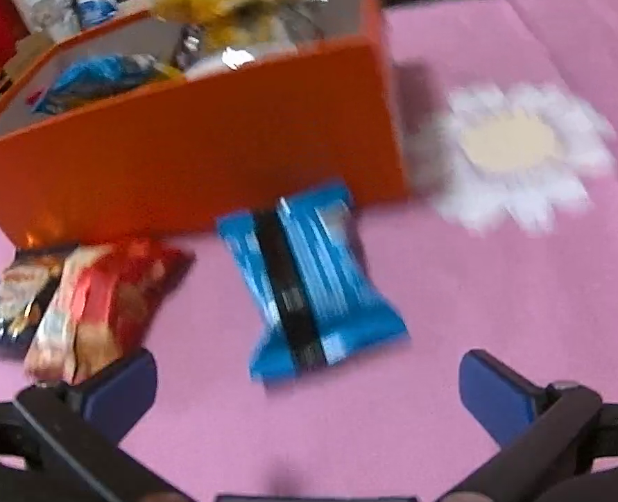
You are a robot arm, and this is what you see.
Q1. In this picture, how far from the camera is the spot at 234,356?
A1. In camera coordinates, the spot at 234,356 has a depth of 24.5cm.

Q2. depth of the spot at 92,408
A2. The estimated depth of the spot at 92,408 from the camera is 9.7cm.

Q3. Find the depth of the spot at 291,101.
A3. The distance from the camera to the spot at 291,101 is 23.7cm.

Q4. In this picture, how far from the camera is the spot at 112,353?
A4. The spot at 112,353 sits 24.2cm from the camera.

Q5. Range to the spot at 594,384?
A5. The depth of the spot at 594,384 is 18.1cm.

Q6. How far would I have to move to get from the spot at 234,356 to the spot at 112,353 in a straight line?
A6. The distance from the spot at 234,356 to the spot at 112,353 is 6.2cm.

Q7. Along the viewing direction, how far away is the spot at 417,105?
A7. The camera depth at the spot at 417,105 is 34.5cm.

